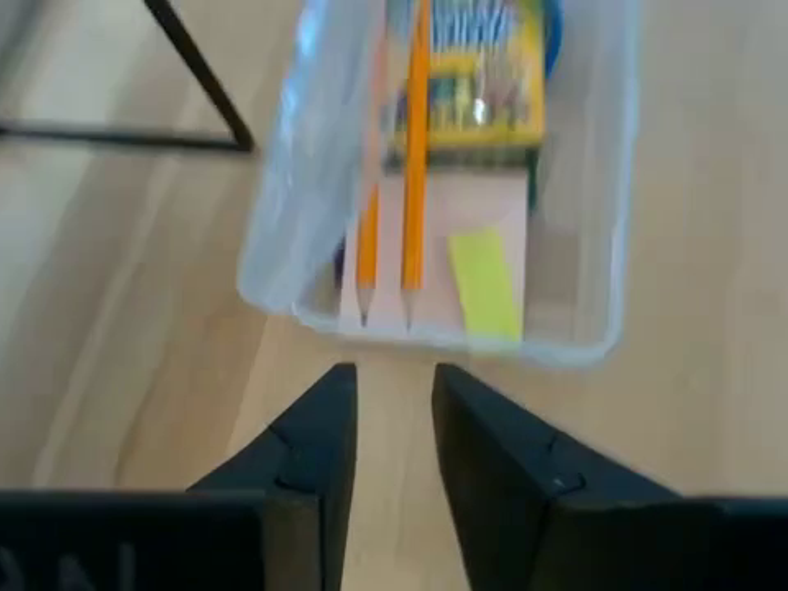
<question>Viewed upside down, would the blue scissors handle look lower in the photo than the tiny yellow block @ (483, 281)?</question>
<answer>yes</answer>
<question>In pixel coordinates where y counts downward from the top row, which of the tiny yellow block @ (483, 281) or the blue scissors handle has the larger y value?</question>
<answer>the tiny yellow block</answer>
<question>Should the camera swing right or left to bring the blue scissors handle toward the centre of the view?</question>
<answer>right</answer>
